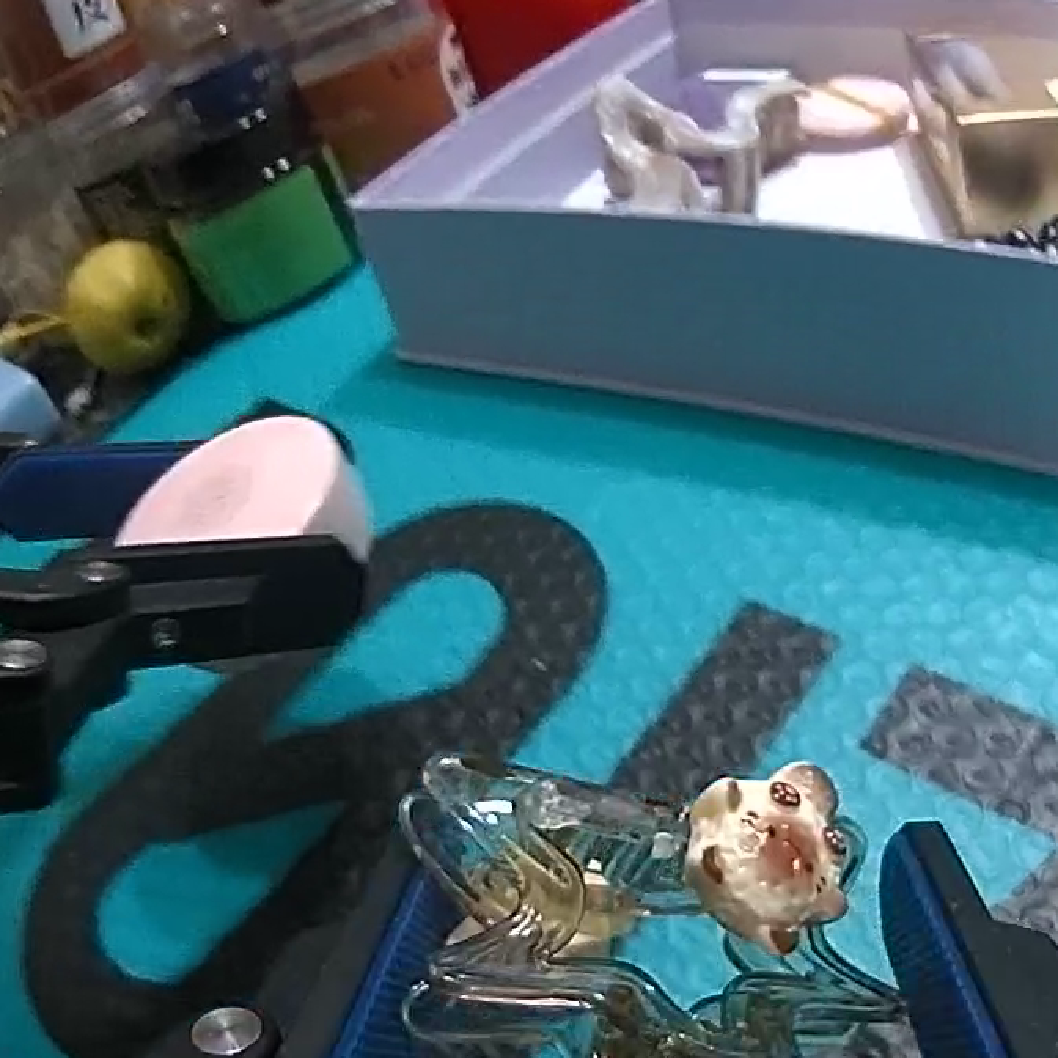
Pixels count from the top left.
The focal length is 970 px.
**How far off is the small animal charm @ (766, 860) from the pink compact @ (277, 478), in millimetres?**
110mm

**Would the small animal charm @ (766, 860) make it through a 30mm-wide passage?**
yep

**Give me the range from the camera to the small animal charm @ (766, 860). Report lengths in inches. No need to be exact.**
Approximately 4in.

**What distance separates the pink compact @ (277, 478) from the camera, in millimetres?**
Estimated at 158mm.

